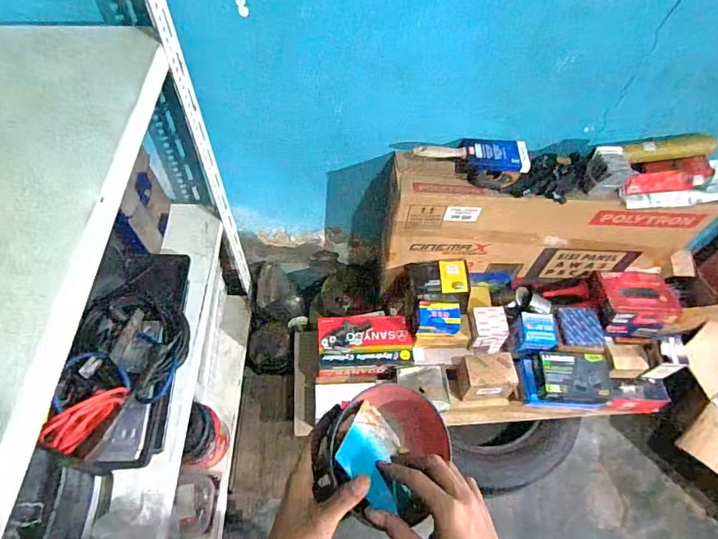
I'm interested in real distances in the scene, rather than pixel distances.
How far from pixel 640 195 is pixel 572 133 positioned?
0.21 metres

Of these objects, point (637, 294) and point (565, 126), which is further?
point (637, 294)

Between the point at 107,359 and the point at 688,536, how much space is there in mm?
1777

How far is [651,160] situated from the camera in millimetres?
1031

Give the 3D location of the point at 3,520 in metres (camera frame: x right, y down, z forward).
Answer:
(-0.335, 0.236, 0.424)

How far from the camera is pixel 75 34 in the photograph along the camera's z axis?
0.80 meters

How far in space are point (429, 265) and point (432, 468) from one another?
0.80 m

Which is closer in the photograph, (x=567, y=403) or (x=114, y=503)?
(x=114, y=503)

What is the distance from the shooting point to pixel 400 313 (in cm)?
130.7

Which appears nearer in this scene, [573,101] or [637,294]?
[573,101]

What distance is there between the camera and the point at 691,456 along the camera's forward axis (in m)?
1.40

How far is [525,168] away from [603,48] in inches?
11.06

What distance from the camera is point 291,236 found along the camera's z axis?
1.38m

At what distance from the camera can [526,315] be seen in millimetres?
1223

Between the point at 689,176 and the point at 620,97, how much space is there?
247 mm

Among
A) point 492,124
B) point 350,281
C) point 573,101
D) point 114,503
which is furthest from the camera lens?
point 350,281

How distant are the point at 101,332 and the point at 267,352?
2.034 ft

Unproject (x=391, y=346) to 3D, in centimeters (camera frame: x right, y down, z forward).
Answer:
(9.0, 21.4, 125.1)

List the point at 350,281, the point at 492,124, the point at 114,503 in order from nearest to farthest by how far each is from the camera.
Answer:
the point at 114,503
the point at 492,124
the point at 350,281

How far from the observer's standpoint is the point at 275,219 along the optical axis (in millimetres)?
1341

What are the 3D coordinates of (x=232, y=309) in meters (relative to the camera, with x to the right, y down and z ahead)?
(-0.422, 0.133, 1.503)

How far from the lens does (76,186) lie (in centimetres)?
60.2

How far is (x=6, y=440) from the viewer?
17.28 inches
